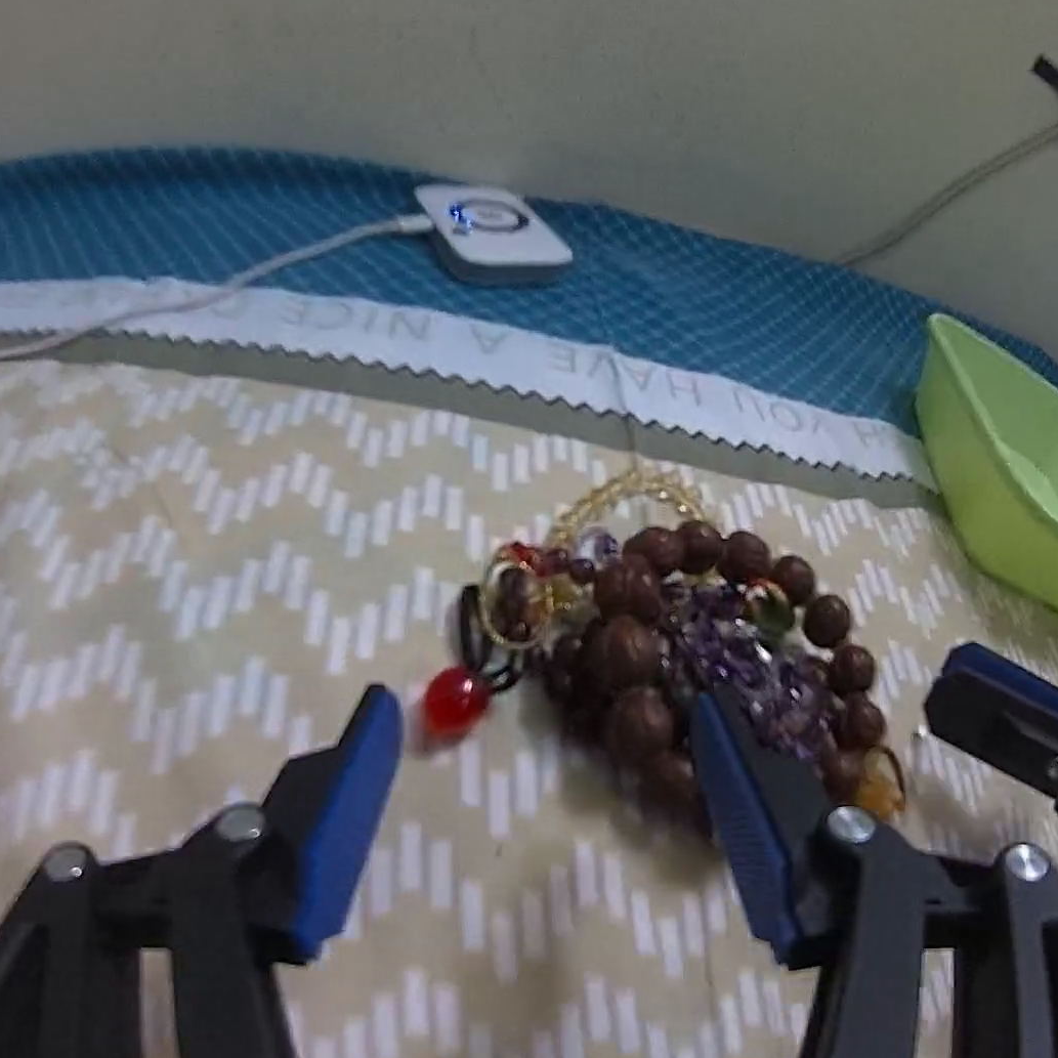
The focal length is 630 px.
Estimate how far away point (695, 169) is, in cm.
32.0
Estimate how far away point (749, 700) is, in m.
0.15
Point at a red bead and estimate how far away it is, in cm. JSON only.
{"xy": [458, 699], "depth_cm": 14.3}
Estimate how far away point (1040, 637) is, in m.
0.23
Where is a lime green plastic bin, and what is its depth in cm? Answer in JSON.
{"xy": [1038, 541], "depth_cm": 20.4}
